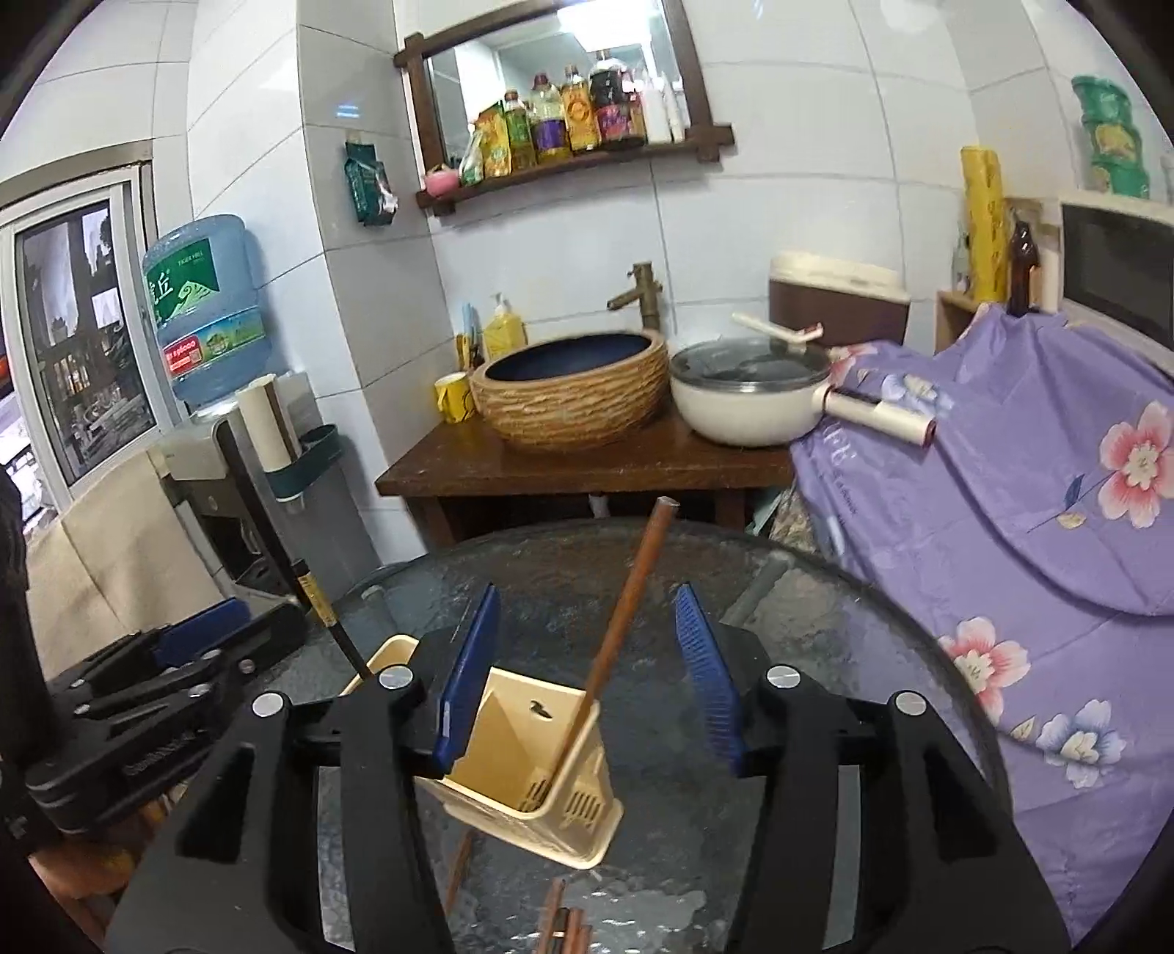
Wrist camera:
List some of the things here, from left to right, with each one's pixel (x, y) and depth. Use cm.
yellow mug: [454, 397], 106.4 cm
beige plastic basket: [502, 787], 24.8 cm
yellow soap bottle: [505, 334], 107.3 cm
brown glass bottle: [637, 132], 73.2 cm
brass faucet: [647, 289], 92.5 cm
white pot with lid: [774, 390], 61.4 cm

